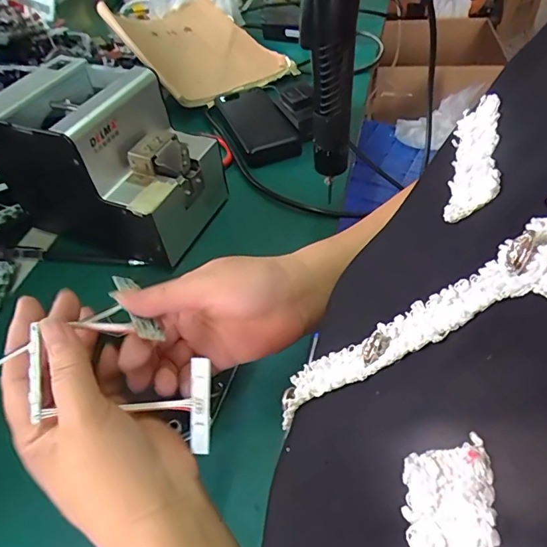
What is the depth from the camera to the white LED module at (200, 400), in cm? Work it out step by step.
Edge pixels: (200, 357), (200, 455)
Real span across the view ≈ 5.6 cm
Span in pixels = 455 - 357 = 98 px
Focal length ≈ 450 px
Distance = focal length × real span / span in pixels = 450 × 5.6 / 98 = 25.7 cm
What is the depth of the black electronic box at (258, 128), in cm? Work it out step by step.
Edge pixels: (241, 93), (280, 161)
Real span across the view ≈ 10.7 cm
Span in pixels = √((280 - 241)² + (161 - 93)²) = 78 px
Distance = focal length × real span / span in pixels = 450 × 10.7 / 78 = 61.7 cm
